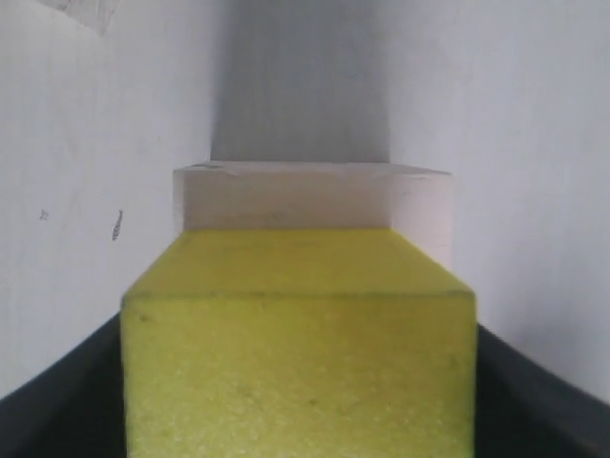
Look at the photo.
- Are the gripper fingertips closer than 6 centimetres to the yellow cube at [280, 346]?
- Yes.
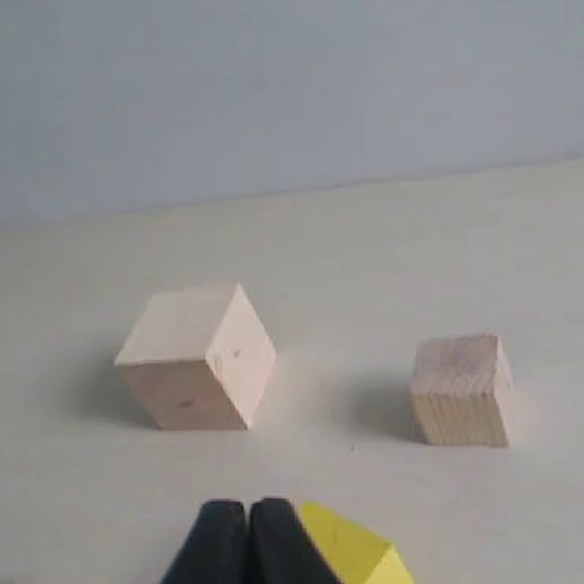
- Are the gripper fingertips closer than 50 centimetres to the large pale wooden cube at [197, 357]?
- Yes.
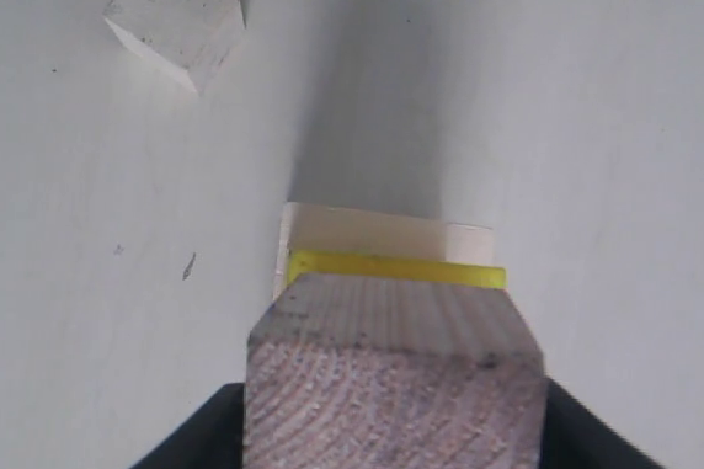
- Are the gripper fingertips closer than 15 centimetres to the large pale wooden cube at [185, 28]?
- No.
